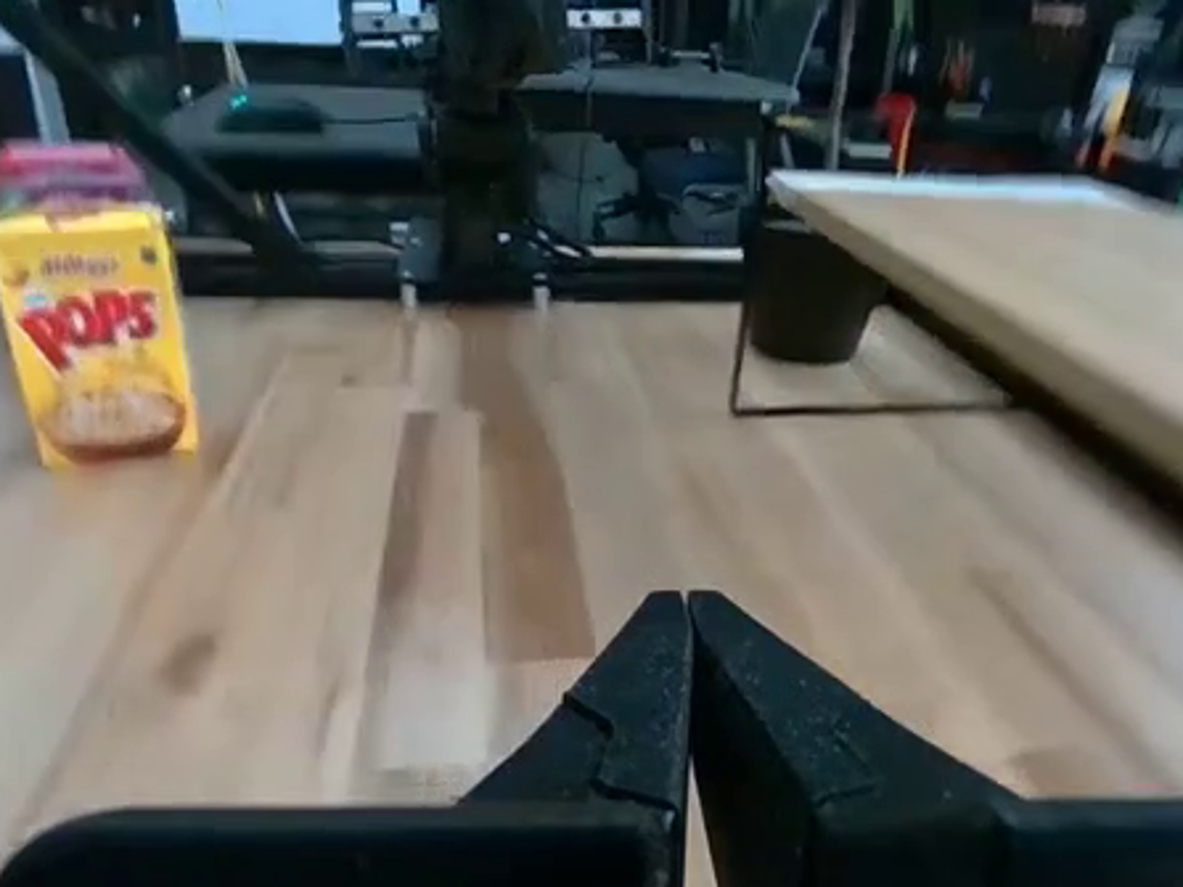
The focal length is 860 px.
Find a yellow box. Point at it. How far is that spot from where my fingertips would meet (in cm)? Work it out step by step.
Where the fingertips would meet: at (695, 623), depth ≈ 10.9 cm
Yellow box: at (80, 263), depth ≈ 39.7 cm
Ahead = object depth - fingertip depth = 39.7 - 10.9 = 28.8 cm
Right of the fingertips ≈ -25.8 cm
Down from the fingertips ≈ -11.8 cm
Straight-line distance = sqrt(ahead^2 + right^2 + down^2) = sqrt(28.8^2 + (-25.8)^2 + (-11.8)^2) = 40.4 cm
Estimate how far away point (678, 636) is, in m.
0.088
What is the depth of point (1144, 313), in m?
0.273
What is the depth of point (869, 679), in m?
0.334
